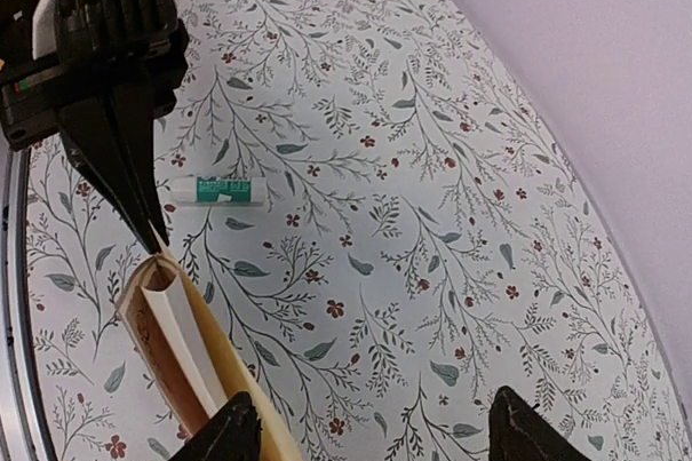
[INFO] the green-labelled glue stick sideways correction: left by 0.143 m
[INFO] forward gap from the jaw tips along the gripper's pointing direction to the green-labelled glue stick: 0.248 m
